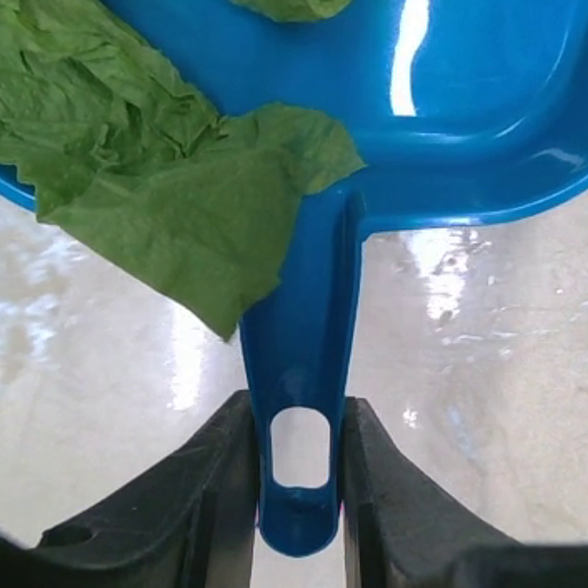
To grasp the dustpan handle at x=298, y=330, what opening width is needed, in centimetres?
1.9cm
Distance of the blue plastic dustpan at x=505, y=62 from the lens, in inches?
4.7in
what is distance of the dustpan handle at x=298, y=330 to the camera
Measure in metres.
0.121m
